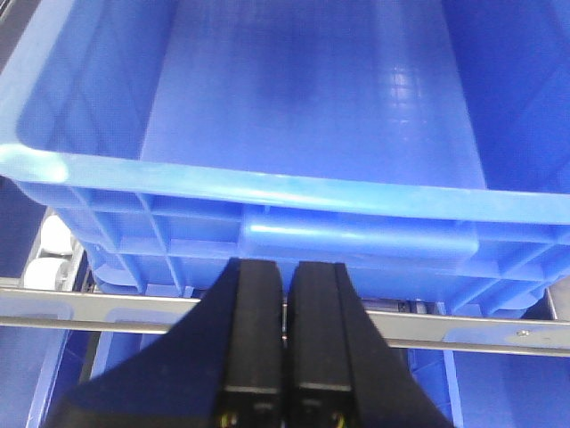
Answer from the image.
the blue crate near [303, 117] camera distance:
16.2 in.
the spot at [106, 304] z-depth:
12.5 in.
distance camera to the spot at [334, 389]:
3.0 in.
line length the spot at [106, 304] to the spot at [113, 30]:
7.5 in.
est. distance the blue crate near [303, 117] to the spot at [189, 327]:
13.5 in.
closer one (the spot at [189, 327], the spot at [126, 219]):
The spot at [189, 327].
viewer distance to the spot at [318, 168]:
15.0 in.
